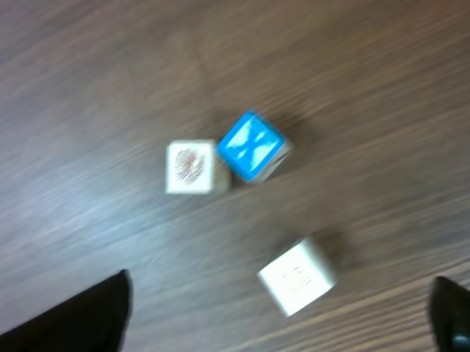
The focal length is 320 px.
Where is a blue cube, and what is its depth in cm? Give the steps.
Pixel: (254, 147)
Opposite edges: (234, 170), (271, 127)
Size in the image = sqrt((271 - 234)^2 + (170 - 127)^2) = 57 px
Physical size: about 3.3 cm
Distance = focal length * physical size / size in the image = 320 * 3.3 / 57 = 18.5 cm
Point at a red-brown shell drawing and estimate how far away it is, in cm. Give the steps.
Pixel: (190, 161)
Opposite edges: (179, 179), (196, 152)
Size in the image = sqrt((196 - 179)^2 + (179 - 152)^2) = 32 px
Physical size: about 1.9 cm
Distance = focal length * physical size / size in the image = 320 * 1.9 / 32 = 19.0 cm
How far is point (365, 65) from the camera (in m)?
0.201
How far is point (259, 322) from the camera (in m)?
0.209
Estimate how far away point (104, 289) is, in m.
0.082
